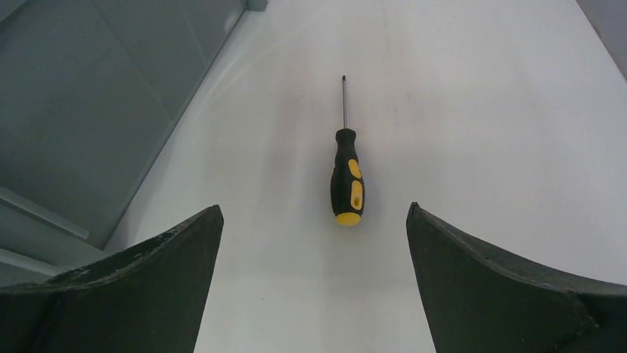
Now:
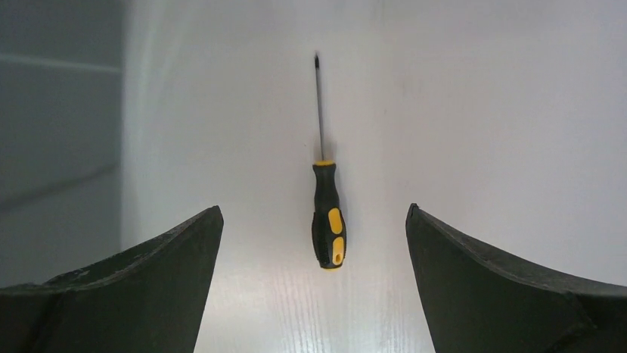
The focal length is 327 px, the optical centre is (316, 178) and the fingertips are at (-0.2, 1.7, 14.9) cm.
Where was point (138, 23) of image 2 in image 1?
[228, 56]
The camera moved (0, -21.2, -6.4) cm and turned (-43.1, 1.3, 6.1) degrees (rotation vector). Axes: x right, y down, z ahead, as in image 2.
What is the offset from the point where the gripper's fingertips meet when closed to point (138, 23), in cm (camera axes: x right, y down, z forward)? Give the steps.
In image 1: (228, 56)
Lens distortion: small
Without the rotation = (228, 56) rotated by (43.1, -1.3, -6.1) degrees = (71, -451)
Parallax in y = -451 - 23 = -474 px
Pixels from centre = -451 - 178 = -629 px
Depth = (focal length · move down - pixels from centre · move ahead) / parallax = (327 · (-21.2) - (-629) · (-6.4)) / (-474) = (-6932.4 - 4025.6) / (-474) = -10958 / (-474) = 23.1 cm
Right of the camera ≈ -12.7 cm
Down from the camera ≈ -11.1 cm
From the fingertips = (right, down, depth) - fingertips = (-12.7, -11.1, 23.1) - (-0.2, 1.7, 14.9) = (-12.5, -12.8, 8.2) cm
Is that point where the fingertips would close? no
